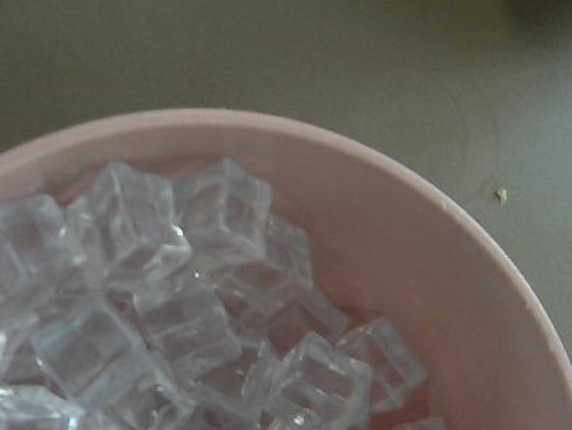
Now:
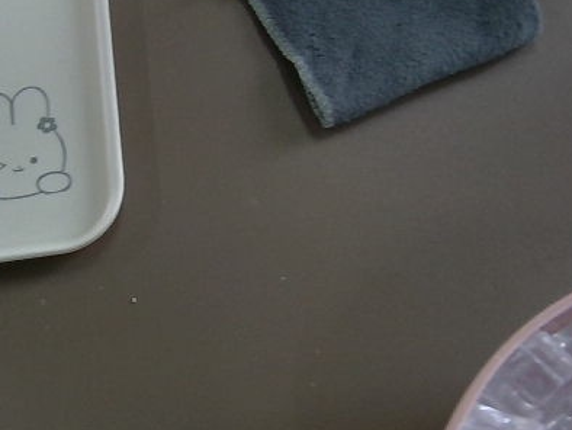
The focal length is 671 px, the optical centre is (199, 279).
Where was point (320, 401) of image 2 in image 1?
out of view
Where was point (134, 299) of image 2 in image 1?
out of view
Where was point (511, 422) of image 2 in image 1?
out of view
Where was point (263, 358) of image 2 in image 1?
out of view
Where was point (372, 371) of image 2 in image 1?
out of view
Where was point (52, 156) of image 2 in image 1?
out of view
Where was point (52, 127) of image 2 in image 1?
out of view
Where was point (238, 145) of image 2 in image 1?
out of view
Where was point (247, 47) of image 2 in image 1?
out of view
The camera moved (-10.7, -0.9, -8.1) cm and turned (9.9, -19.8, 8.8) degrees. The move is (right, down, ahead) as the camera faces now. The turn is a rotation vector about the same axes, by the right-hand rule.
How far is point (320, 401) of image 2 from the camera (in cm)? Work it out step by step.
Match in image 1: out of view, so can't triangulate
Estimated depth ~ 32.0 cm
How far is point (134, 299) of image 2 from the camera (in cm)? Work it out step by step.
Match in image 1: out of view, so can't triangulate
Estimated depth ~ 33.8 cm
